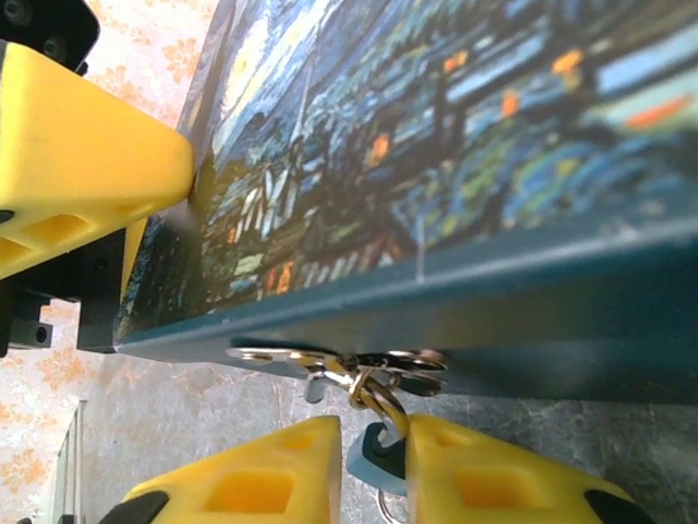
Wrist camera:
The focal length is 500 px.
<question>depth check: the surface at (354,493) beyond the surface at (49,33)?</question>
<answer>No.</answer>
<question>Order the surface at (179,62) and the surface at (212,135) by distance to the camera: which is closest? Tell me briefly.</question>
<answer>The closer one is the surface at (212,135).</answer>
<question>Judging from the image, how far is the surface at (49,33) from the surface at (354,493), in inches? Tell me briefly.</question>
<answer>Estimated: 7.2 inches.</answer>
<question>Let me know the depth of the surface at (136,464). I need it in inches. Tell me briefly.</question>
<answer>Roughly 13.9 inches.</answer>
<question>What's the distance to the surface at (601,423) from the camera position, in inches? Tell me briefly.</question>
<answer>Close to 3.7 inches.</answer>
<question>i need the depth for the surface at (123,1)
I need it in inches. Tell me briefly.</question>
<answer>Roughly 23.6 inches.</answer>
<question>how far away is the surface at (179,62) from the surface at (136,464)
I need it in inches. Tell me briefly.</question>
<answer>roughly 19.6 inches</answer>
